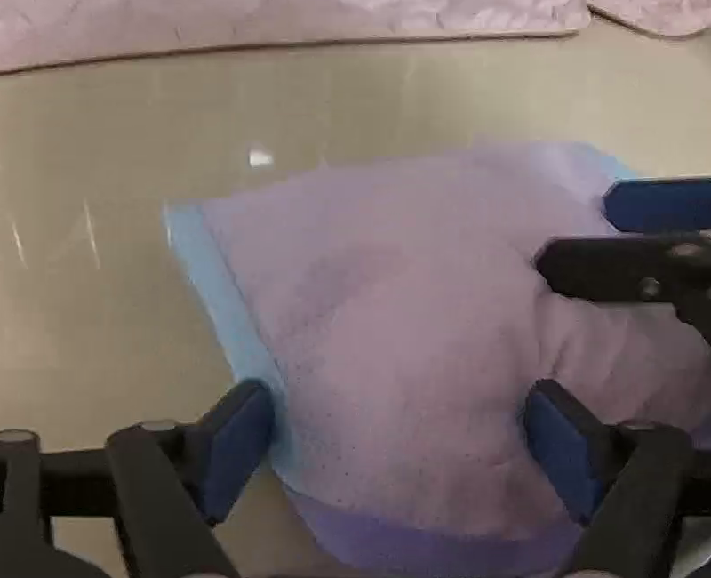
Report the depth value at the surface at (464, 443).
The z-distance from the camera to the surface at (464, 443) is 138mm.
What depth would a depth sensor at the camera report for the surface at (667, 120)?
The distance from the camera to the surface at (667, 120) is 326mm.
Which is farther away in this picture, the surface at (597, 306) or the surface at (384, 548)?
Of the surface at (597, 306) and the surface at (384, 548), the one with the larger depth is the surface at (597, 306).
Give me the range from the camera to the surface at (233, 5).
The surface at (233, 5) is at a depth of 352mm.
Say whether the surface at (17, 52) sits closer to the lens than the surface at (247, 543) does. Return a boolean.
False
